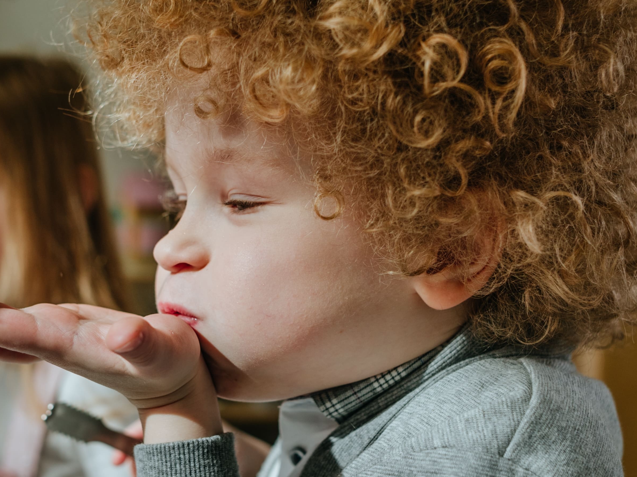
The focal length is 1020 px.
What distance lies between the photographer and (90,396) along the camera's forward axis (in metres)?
0.75

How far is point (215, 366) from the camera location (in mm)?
502

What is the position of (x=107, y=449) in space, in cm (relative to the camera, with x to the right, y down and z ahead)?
(-16, 16, 78)

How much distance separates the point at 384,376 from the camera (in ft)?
1.75

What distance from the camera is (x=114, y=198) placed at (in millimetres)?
2460

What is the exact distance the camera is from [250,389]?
0.51 m

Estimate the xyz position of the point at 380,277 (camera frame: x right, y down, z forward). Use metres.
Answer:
(0.03, 0.02, 0.50)

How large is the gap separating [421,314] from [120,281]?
18.7 inches

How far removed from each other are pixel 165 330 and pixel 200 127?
0.34 ft

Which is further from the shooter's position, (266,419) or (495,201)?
(266,419)

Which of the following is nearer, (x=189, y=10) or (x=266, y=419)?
(x=189, y=10)

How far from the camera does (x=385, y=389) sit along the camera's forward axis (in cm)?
53

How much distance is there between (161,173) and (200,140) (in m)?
0.11

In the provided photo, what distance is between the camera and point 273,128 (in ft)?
1.58

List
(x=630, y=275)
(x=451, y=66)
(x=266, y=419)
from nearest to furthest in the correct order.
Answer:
(x=451, y=66), (x=630, y=275), (x=266, y=419)

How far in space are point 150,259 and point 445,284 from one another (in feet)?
4.39

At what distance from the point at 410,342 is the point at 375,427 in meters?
0.05

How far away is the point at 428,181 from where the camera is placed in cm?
47

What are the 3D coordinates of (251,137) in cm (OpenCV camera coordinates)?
(-3, -5, 48)

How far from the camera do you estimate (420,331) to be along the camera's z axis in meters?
0.52

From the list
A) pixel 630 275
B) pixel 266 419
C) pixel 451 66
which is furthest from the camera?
pixel 266 419

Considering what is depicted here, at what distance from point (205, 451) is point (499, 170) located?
19 cm

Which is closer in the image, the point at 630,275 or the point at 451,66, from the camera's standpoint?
the point at 451,66
